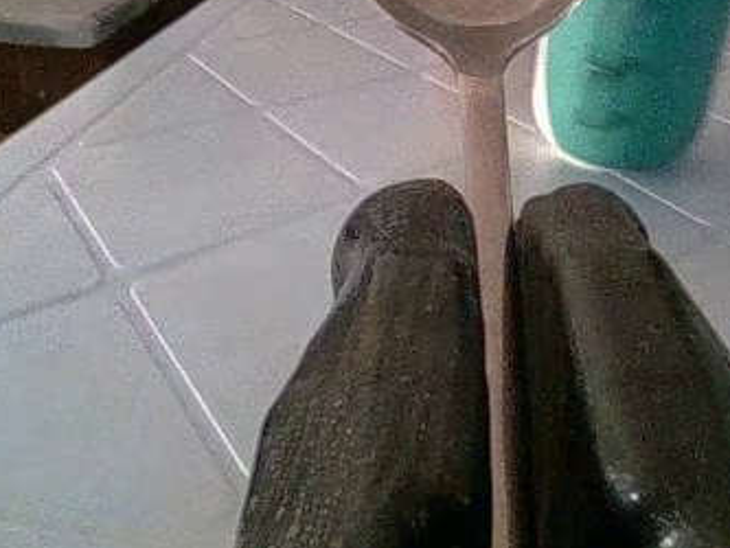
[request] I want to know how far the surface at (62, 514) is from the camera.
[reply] 0.209m
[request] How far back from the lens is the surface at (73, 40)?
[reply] 0.542m
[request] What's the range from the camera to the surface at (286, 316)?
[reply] 0.278m
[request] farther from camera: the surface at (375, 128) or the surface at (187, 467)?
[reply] the surface at (375, 128)
